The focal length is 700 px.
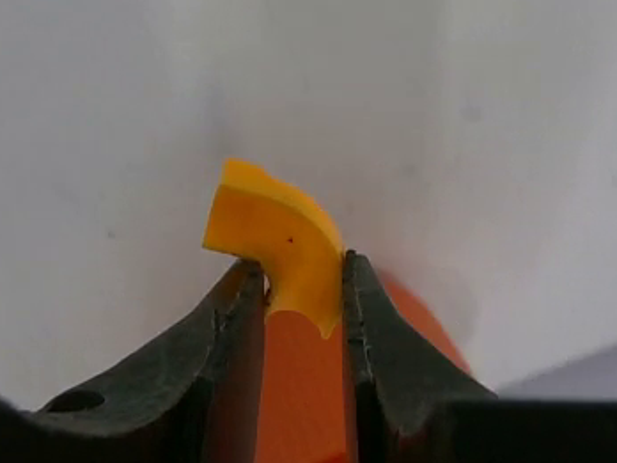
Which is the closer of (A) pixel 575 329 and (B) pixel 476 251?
(B) pixel 476 251

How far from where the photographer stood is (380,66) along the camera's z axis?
241 mm

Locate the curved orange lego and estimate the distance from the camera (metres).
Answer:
(275, 231), 0.142 metres

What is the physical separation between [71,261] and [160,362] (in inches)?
7.53

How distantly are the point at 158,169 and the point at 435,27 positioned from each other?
0.108 meters

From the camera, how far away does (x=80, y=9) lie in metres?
0.191

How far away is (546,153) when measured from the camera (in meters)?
0.310

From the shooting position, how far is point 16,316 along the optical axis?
0.280 metres

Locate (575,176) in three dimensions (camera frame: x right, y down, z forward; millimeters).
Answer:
(129, -27, 331)

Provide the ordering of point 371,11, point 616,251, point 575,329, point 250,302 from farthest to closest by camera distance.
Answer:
point 575,329, point 616,251, point 371,11, point 250,302

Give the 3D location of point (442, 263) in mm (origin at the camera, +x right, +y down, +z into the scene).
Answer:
(68, 16, 353)

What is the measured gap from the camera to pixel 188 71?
218 mm

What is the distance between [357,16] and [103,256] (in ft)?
0.432

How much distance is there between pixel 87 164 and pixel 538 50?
6.66 inches

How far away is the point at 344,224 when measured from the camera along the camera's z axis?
0.991 ft

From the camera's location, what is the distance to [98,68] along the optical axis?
0.207m

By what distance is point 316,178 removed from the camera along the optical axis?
274 mm

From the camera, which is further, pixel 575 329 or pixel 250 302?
pixel 575 329
